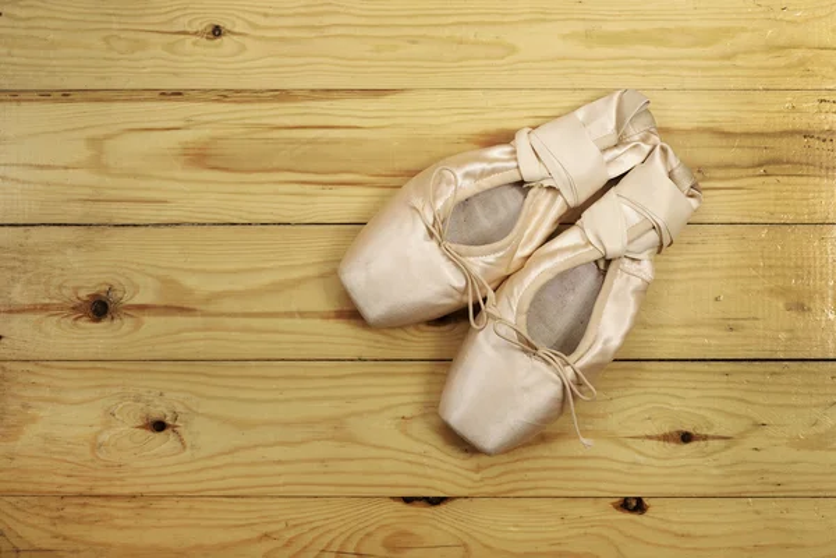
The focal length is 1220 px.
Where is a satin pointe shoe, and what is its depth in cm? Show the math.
Position in the image: (489, 211)
Opposite edges: (353, 300), (645, 108)
Span in the image = √((645 - 353)² + (300 - 108)²) = 349 px
True span ≈ 23.0 cm
Depth = focal length · true span / span in the image = 1220 · 23.0 / 349 = 80.4 cm
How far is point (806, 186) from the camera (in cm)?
85.2
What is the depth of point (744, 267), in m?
0.85
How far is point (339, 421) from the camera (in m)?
0.84
